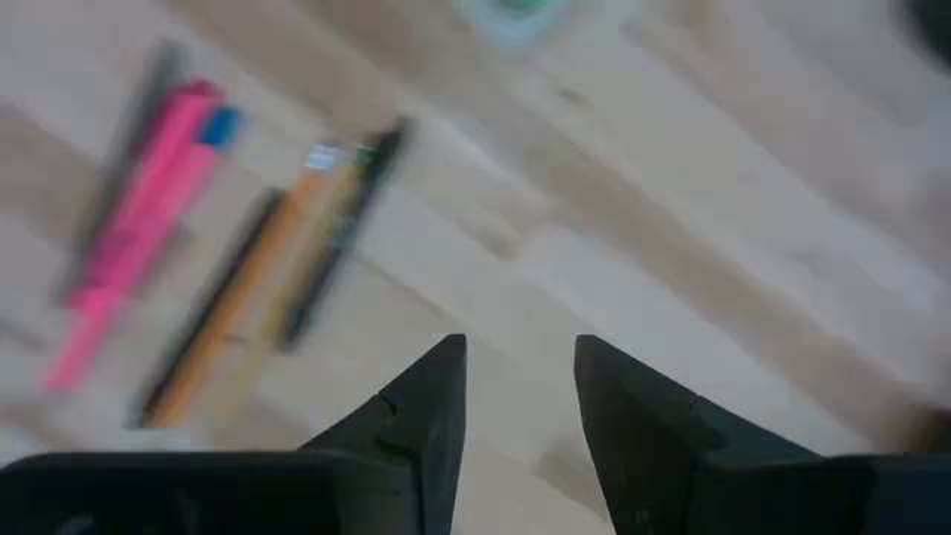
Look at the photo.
By how much should the gripper move forward to bring its tips level with the dark pen located at [343, 229]?
160 millimeters.
whats the distance gripper tips -> the orange pencil located at [245, 290]
201 millimeters.
Give the lateral move that would center the gripper on the dark pen located at [343, 229].
Left by 84 millimeters.
